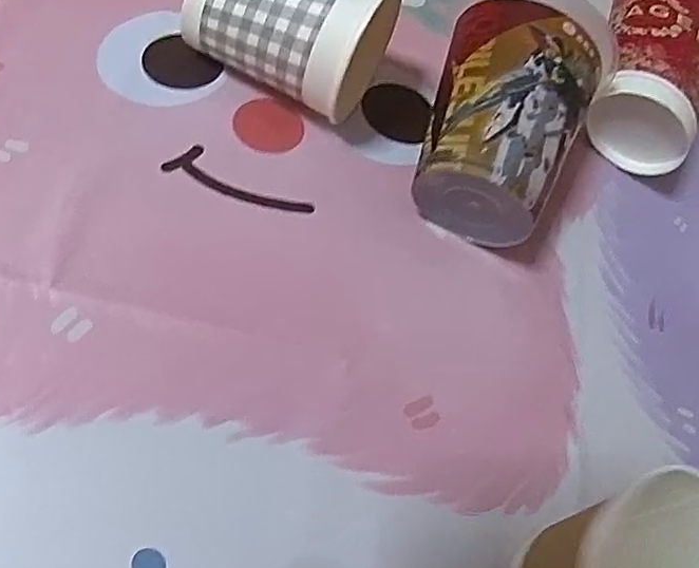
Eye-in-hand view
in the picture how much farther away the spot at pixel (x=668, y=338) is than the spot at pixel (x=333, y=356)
That's about 76 millimetres.
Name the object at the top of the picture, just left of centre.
It is a paper cup with a grey and white checked pattern, lying on its side.
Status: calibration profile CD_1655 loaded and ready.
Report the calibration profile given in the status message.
The calibration profile is CD_1655.
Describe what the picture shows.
Several cups lie on a surface covered with a colourful cartoon print, including a pink furry character with a smiling face.
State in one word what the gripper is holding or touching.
Nothing
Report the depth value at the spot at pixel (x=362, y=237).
Looks like 354 millimetres.
